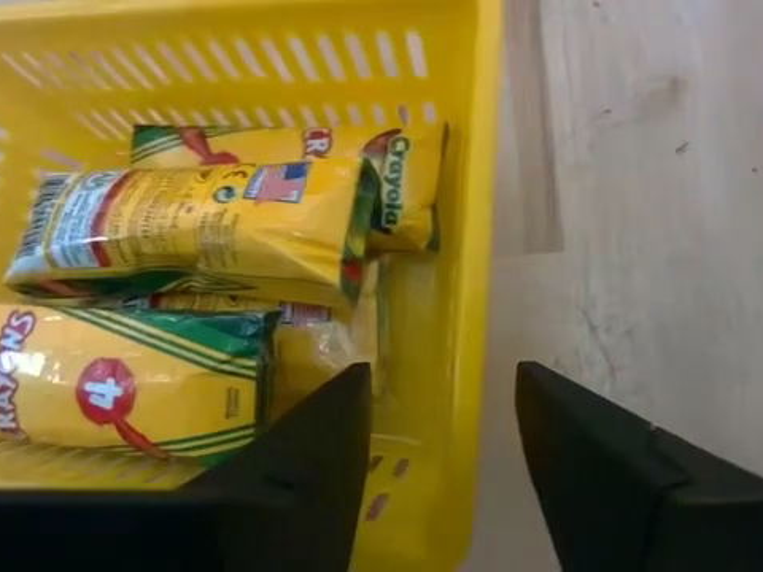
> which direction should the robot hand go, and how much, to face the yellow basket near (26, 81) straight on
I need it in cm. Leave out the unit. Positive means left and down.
(11.7, -6.2)
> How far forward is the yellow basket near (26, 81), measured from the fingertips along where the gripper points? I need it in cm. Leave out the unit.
6.0
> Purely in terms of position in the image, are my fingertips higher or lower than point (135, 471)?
higher
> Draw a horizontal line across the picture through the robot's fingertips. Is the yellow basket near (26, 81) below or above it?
above
